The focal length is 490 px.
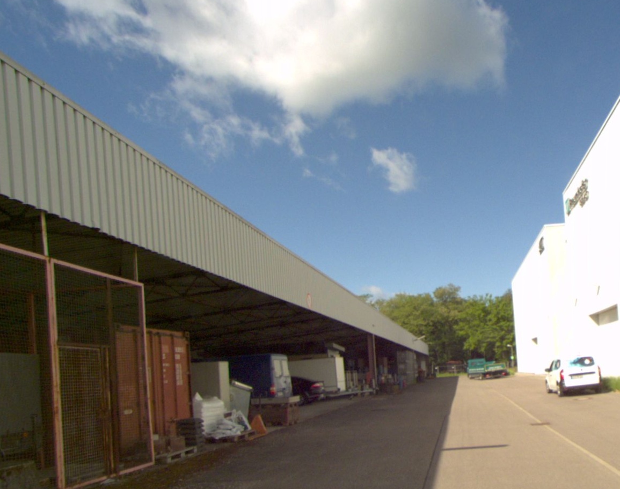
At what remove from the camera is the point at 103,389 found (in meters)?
9.77

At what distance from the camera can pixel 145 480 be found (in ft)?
27.9

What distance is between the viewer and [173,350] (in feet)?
38.2

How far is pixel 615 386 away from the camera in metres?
17.0

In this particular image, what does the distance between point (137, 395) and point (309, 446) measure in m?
3.52

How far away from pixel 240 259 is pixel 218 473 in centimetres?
604

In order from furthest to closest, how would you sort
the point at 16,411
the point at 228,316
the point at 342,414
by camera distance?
the point at 228,316 > the point at 342,414 > the point at 16,411

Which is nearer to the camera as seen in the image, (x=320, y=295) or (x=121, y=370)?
(x=121, y=370)

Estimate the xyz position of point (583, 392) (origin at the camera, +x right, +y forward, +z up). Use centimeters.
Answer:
(1245, 1961, -642)

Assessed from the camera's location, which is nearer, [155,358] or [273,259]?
[155,358]

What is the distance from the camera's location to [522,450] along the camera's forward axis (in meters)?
8.39

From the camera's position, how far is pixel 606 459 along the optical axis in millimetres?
6815

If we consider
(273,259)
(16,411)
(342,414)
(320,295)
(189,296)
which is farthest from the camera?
(189,296)

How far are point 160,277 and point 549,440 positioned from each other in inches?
549

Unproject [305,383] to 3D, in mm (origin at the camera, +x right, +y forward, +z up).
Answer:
(-207, 23397, -6462)

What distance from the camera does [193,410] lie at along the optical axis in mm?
11930

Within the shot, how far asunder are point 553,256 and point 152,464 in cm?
4253

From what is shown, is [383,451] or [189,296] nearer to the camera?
[383,451]

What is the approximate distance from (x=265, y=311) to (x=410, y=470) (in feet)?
68.8

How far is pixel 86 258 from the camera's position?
52.0 ft

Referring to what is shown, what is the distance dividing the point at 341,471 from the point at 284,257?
31.2 ft

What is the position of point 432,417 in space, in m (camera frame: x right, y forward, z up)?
(3.82, 14.68, -5.40)

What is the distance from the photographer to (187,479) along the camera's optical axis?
8.28m
